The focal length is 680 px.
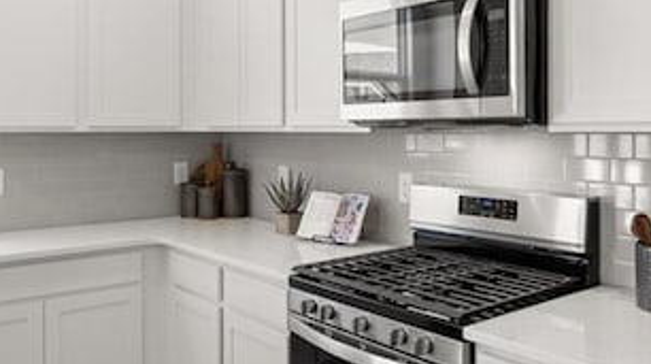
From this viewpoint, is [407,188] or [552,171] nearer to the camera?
[552,171]

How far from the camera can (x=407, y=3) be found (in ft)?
6.91

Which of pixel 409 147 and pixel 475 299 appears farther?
pixel 409 147

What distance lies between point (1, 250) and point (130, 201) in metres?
0.94

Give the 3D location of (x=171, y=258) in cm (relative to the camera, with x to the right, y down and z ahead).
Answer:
(-66, 33, 312)

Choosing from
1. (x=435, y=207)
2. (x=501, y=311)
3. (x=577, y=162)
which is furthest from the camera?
(x=435, y=207)

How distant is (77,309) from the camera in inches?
117

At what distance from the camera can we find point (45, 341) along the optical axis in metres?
2.92

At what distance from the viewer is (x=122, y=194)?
3749mm

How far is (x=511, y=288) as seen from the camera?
1914 millimetres

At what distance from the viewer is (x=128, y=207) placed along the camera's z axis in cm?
378

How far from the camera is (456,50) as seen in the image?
6.39 feet

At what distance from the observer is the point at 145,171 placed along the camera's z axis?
3.82m

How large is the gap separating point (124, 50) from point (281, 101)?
3.04 ft

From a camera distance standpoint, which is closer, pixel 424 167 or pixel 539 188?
pixel 539 188

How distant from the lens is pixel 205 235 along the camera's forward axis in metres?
3.18

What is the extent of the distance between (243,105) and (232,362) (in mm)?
1172

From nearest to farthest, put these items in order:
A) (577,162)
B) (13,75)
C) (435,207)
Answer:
1. (577,162)
2. (435,207)
3. (13,75)

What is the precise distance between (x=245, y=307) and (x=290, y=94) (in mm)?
902

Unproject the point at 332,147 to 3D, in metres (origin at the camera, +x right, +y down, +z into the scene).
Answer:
(0.04, -0.16, 3.18)

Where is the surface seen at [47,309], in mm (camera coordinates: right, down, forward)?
(-1090, 500, 2910)

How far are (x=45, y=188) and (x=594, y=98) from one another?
108 inches

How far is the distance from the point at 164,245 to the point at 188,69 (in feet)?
3.18
